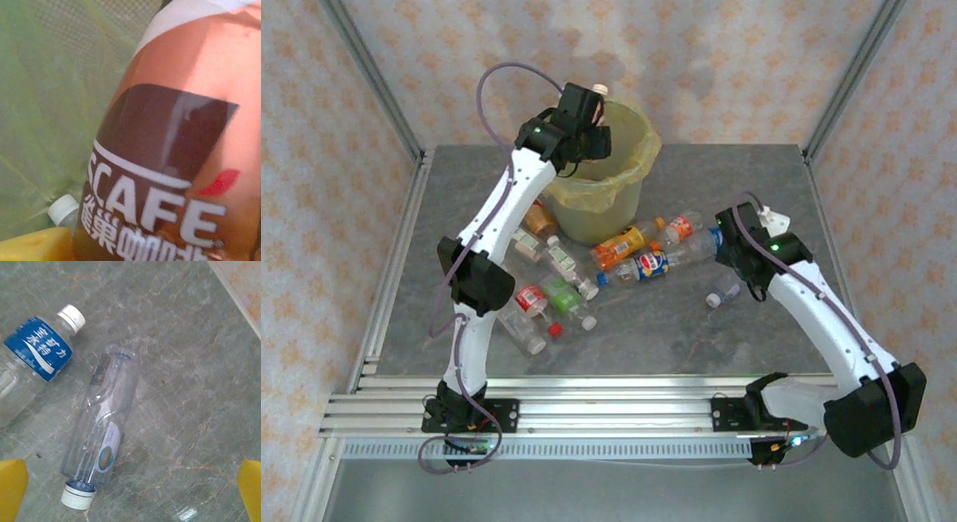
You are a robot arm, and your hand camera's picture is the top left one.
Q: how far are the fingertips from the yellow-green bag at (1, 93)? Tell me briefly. The yellow-green bag at (1, 93) lies roughly 122 millimeters from the fingertips.
